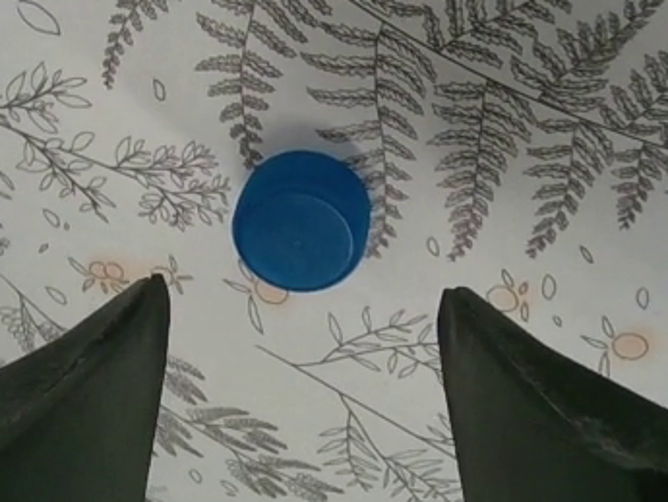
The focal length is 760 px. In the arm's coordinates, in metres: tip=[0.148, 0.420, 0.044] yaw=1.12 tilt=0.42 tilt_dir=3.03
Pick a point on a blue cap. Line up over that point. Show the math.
Blue cap: at (301, 221)
Where the gripper would land: (315, 250)
Gap right in the image ≈ -0.003 m
Gap up in the image ≈ 0.006 m
Image right, in the arm's axes = (cos(yaw), sin(yaw)) = (cos(1.12), sin(1.12)) = (0.436, 0.900)
Image up, in the arm's axes = (-sin(yaw), cos(yaw)) = (-0.900, 0.436)
Move = gap right × image right + gap up × image up = -0.003 × (0.436, 0.900) + 0.006 × (-0.900, 0.436) = (-0.007, 0.000) m
Goal = tip + move = (0.148, 0.420) + (-0.007, 0.000) = (0.141, 0.420) m
Length of the move = √((-0.007)² + 0.000²) = 0.007 m
Lined up already (within 0.02 m)? 0.007 < 0.02, so yes
